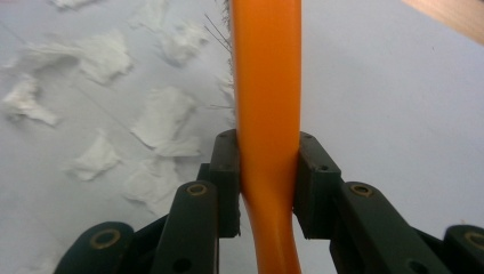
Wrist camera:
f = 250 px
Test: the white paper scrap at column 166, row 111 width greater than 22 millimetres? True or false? True.
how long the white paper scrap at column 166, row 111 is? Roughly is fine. The true length of the white paper scrap at column 166, row 111, not its pixel size, is 55 millimetres.
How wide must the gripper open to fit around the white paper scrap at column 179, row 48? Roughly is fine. The width across the white paper scrap at column 179, row 48 works out to 47 millimetres.
